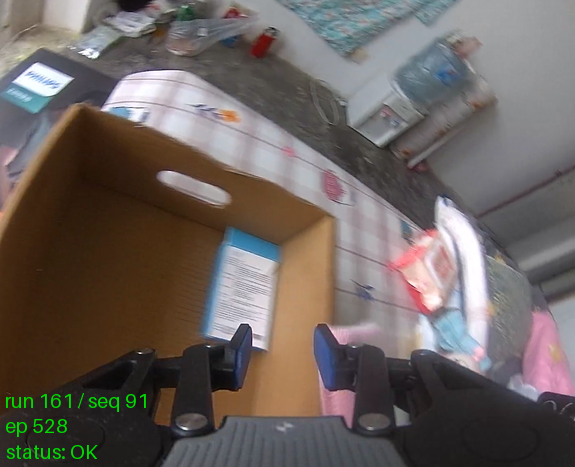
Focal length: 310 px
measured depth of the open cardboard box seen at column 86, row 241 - 28.1 cm
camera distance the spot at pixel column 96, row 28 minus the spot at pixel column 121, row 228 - 63.0 cm
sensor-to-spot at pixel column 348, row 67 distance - 165.2 cm
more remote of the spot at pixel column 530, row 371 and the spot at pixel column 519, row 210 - the spot at pixel column 519, row 210
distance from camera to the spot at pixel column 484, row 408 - 5.4 cm
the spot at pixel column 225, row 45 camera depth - 141.3 cm
